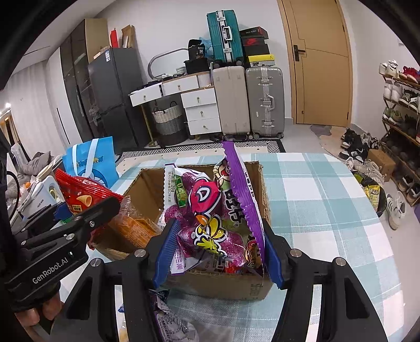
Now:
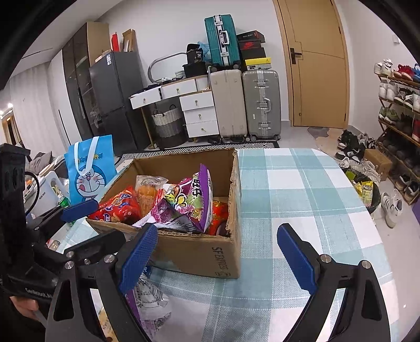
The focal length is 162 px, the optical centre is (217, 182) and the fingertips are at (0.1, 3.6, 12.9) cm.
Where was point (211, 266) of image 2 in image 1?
[240, 293]
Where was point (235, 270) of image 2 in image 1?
[265, 295]
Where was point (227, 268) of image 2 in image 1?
[258, 294]
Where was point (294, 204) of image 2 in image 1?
[313, 217]
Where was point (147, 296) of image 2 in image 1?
[170, 325]
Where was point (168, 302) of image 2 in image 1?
[195, 332]
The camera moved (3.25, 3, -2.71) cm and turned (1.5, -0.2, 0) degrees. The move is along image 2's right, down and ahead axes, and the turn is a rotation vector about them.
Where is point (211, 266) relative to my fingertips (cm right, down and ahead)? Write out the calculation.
Match in image 1: (240, 293)
Lens distortion: too large to triangulate
Depth by eye ≈ 16.6 cm
Right of the camera ≈ -0.6 cm
Down from the camera ≈ 9.6 cm
Offset = (right, down, depth) − fingertips = (-0.6, 9.6, 16.6) − (0.1, 3.6, 12.9) = (-0.7, 6.0, 3.7) cm
If I closed now, would that point be between the fingertips? no
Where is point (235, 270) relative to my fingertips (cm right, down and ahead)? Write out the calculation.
Match in image 1: (265, 295)
Lens distortion: too large to triangulate
Depth by eye ≈ 16.8 cm
Right of the camera ≈ 2.1 cm
Down from the camera ≈ 10.3 cm
Offset = (right, down, depth) − fingertips = (2.1, 10.3, 16.8) − (0.1, 3.6, 12.9) = (2.0, 6.7, 3.9) cm
If I closed now, would that point be between the fingertips? no
